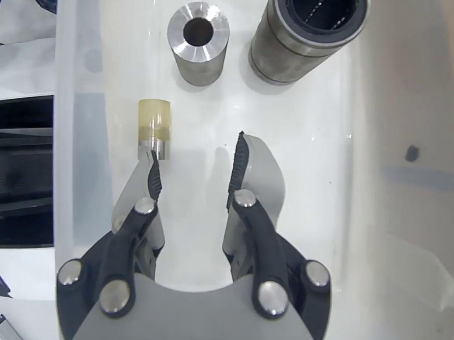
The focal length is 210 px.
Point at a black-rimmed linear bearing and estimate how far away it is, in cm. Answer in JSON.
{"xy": [309, 17], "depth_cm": 13.4}
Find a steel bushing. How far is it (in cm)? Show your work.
Position in the image: (197, 42)
Opposite edges: (169, 44), (227, 44)
Span in pixels = 227 − 169 = 58 px
True span ≈ 3.4 cm
Depth = focal length × true span ÷ span in pixels = 210 × 3.4 ÷ 58 = 12.3 cm
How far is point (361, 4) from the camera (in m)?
0.099
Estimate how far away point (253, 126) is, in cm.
17.3
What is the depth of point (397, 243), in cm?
13.7
